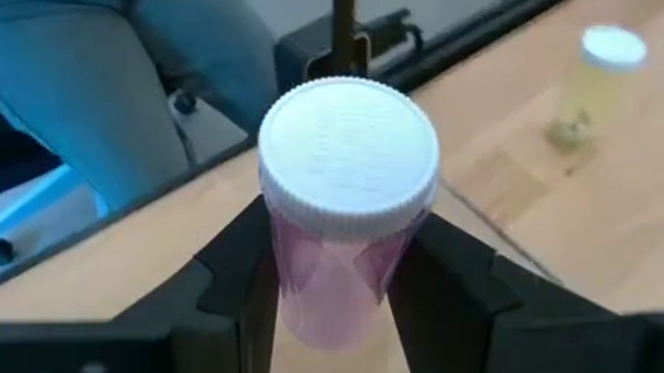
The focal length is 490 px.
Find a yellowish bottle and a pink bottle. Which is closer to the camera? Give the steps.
Yellowish bottle: pixel (612, 59), depth ≈ 21.5 cm
Pink bottle: pixel (347, 136), depth ≈ 7.4 cm
Comparison: 7.4 < 21.5
Closer to the camera: pink bottle
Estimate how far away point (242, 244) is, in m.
0.079
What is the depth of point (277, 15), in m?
1.678
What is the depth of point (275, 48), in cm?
25.6
